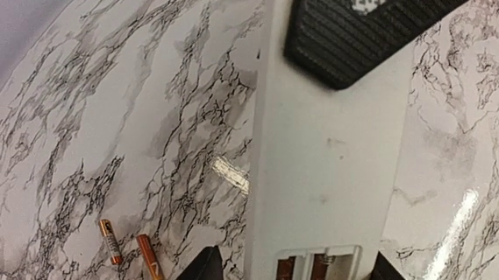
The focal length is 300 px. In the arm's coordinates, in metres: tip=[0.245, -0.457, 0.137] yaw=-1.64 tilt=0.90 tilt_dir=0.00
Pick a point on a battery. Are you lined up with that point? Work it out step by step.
Battery: pixel (108, 234)
Going straight down, the gripper lands at: (289, 261)
Offset right in the image ≈ -0.174 m
Offset up in the image ≈ 0.004 m
Image right, in the arm's axes = (cos(yaw), sin(yaw)) = (cos(-1.64), sin(-1.64)) = (-0.069, -0.998)
Image up, in the arm's axes = (-sin(yaw), cos(yaw)) = (0.998, -0.069)
Move = offset right × image right + offset up × image up = -0.174 × (-0.069, -0.998) + 0.004 × (0.998, -0.069) = (0.016, 0.173) m
New position = tip + move = (0.245, -0.457) + (0.016, 0.173) = (0.261, -0.284) m
Distance to move = √(0.016² + 0.173²) = 0.174 m
Lined up (within 0.02 m)? 0.174 ≥ 0.02, so no
